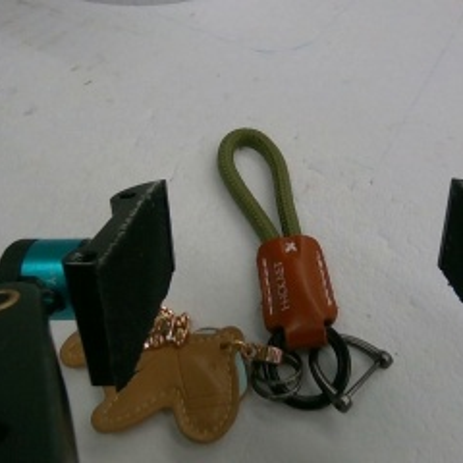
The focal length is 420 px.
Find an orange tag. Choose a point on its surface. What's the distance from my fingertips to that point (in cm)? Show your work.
Where the fingertips would meet: pixel (306, 255), depth ≈ 11.2 cm
Orange tag: pixel (296, 282), depth ≈ 13.7 cm
Ahead = object depth − fingertip depth = 13.7 − 11.2 = 2.5 cm
Right of the fingertips ≈ -0.1 cm
Down from the fingertips ≈ 1.0 cm
Total distance = √(ahead² + right² + down²) = √(2.5² + (-0.1)² + 1.0²) = 2.7 cm
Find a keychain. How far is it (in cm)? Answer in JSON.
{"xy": [299, 311], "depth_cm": 13.2}
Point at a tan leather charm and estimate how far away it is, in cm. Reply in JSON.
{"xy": [188, 381], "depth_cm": 12.2}
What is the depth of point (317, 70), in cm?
23.4
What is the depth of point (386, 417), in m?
0.123
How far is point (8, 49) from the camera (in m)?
0.219
